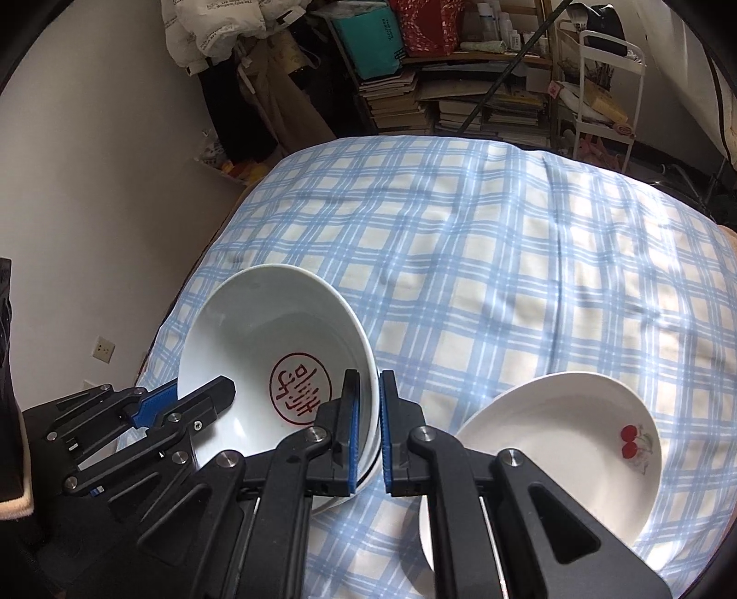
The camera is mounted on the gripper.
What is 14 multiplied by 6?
84

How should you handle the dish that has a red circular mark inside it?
Grip the rim gently and firmly

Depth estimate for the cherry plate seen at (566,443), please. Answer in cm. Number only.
15.7

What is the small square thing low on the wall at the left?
It is a wall power outlet.

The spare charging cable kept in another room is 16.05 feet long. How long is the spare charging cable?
16.05 feet

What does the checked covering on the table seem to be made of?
It seems to be made of fabric.

